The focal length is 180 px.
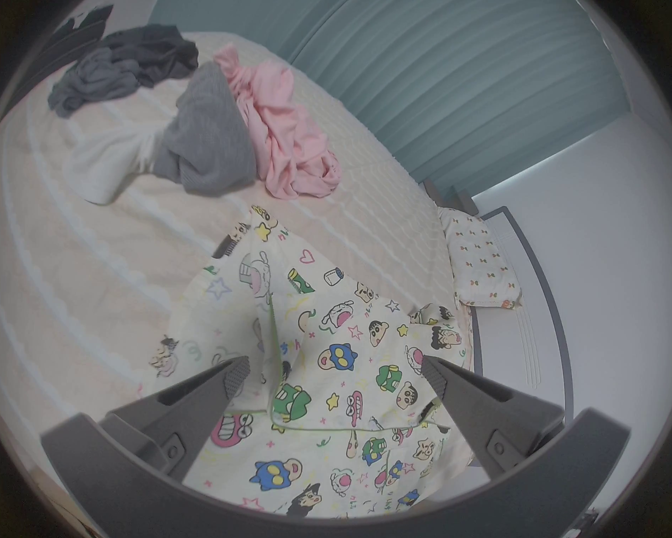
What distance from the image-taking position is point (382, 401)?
261 millimetres

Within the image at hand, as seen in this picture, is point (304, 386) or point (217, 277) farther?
point (304, 386)

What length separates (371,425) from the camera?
0.231 meters

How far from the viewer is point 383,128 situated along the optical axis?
3.515 feet

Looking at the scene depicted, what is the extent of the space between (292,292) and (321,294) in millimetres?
46

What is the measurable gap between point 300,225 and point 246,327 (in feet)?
0.579

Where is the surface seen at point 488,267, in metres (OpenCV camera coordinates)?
(0.782, -0.007, 0.772)

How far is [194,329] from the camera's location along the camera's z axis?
14.3 centimetres

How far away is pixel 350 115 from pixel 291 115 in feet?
2.581

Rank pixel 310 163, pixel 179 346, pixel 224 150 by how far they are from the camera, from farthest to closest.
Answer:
1. pixel 310 163
2. pixel 224 150
3. pixel 179 346

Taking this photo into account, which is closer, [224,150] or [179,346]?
[179,346]

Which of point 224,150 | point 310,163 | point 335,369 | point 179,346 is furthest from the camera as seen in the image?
point 310,163

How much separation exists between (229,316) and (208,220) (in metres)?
0.119

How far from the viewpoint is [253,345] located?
0.577ft

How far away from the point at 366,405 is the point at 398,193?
2.314ft

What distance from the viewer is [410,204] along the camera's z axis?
73.2 centimetres

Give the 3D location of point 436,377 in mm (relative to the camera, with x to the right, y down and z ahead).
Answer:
(50, 53, 76)

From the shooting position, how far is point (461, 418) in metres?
0.054

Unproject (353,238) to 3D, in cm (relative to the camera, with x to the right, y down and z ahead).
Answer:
(3.6, -6.1, 36.7)

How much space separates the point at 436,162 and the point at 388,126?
1.558 ft

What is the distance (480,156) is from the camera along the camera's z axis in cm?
104.3

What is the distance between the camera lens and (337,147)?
0.489 metres

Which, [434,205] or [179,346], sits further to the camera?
[434,205]
